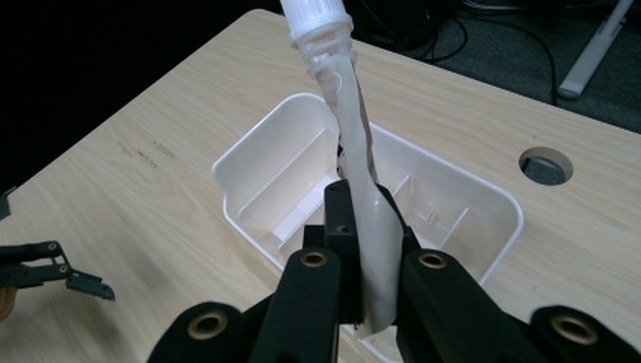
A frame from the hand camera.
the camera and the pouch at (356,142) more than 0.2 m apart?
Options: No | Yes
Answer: No
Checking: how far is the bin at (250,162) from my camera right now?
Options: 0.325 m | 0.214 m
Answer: 0.325 m
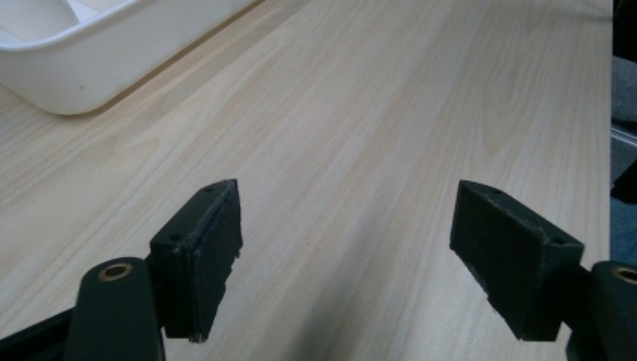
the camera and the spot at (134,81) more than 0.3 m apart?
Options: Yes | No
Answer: No
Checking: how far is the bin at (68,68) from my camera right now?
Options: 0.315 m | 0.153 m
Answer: 0.153 m
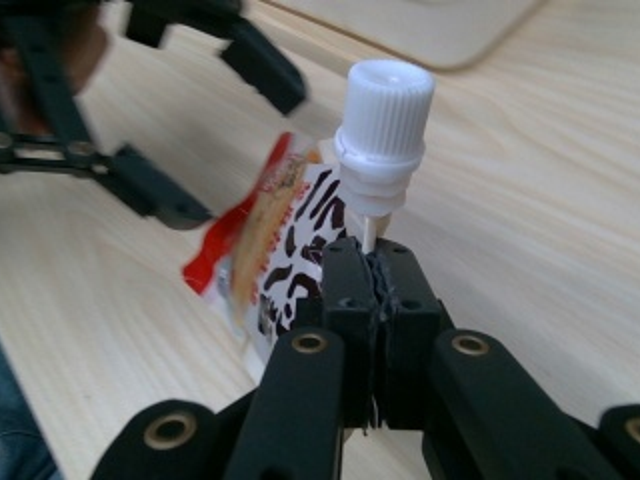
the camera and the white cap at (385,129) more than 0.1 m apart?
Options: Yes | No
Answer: No
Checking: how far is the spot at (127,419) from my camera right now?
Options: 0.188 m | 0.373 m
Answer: 0.188 m
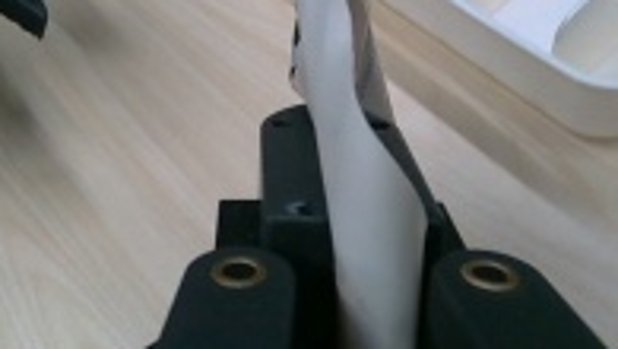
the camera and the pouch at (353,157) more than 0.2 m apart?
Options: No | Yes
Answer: No
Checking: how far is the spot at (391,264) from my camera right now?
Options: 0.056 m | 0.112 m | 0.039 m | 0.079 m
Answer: 0.079 m
